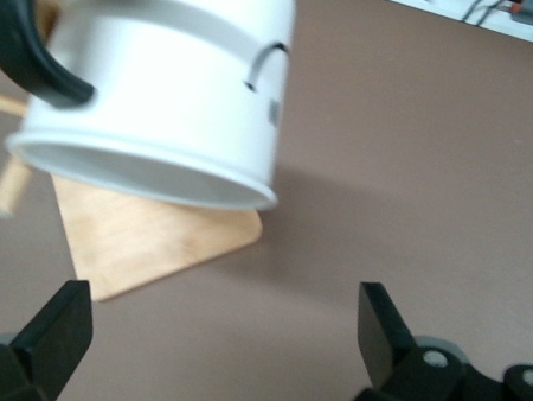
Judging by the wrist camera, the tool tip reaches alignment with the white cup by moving up.
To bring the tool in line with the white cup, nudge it left.
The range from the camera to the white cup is 13.8 cm.
